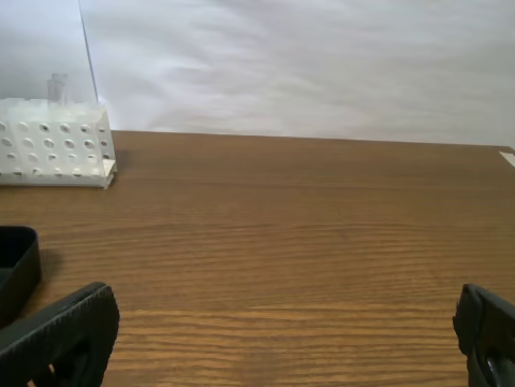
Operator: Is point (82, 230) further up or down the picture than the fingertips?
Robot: up
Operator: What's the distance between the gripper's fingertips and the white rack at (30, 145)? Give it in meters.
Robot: 0.445 metres
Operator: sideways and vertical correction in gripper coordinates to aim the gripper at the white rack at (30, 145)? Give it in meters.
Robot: left: 0.308 metres / down: 0.069 metres
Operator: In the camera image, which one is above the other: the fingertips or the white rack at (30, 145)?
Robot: the white rack at (30, 145)
